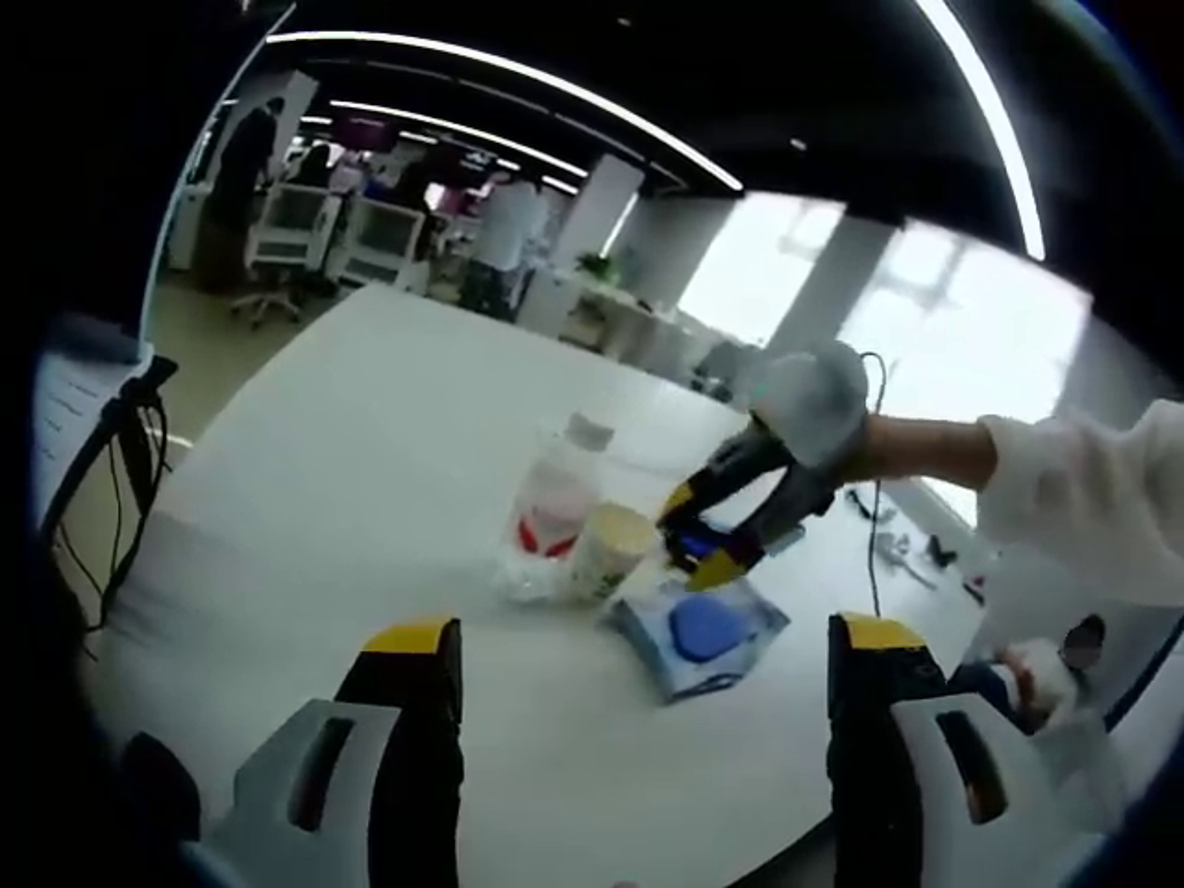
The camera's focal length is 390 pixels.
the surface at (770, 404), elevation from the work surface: 24.3 cm.
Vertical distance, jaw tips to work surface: 18.1 cm.
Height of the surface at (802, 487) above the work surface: 20.7 cm.
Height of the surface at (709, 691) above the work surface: 0.0 cm.
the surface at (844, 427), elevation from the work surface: 25.8 cm.
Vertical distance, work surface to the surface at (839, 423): 25.8 cm.
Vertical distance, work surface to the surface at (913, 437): 28.2 cm.
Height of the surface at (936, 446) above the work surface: 28.8 cm.
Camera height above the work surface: 27.3 cm.
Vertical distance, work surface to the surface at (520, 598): 0.0 cm.
